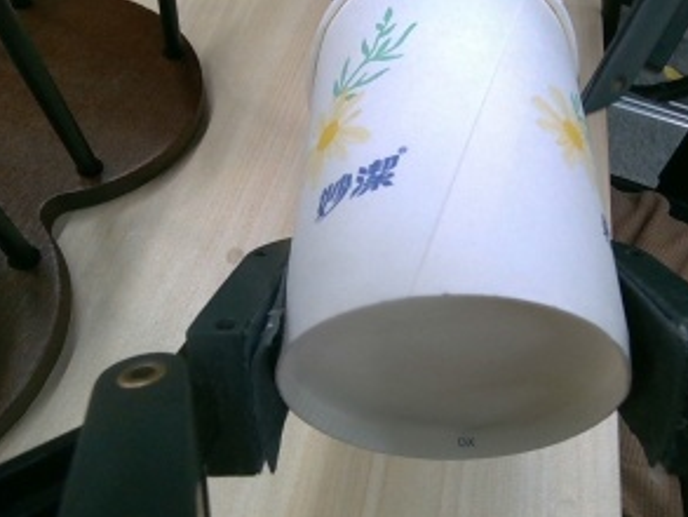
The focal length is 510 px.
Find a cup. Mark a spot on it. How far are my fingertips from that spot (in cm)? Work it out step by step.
Where the fingertips would meet: at (438, 276), depth ~ 11.4 cm
Cup: at (449, 196), depth ~ 6.3 cm
Forward = object depth - fingertip depth = 6.3 - 11.4 = -5.1 cm
Right of the fingertips ~ -0.3 cm
Down from the fingertips ~ -1.3 cm
Total distance = sqrt(forward**2 + right**2 + down**2) = sqrt((-5.1)**2 + (-0.3)**2 + (-1.3)**2) = 5.3 cm
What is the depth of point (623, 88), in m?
0.123
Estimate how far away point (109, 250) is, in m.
0.176
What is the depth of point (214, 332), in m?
0.066
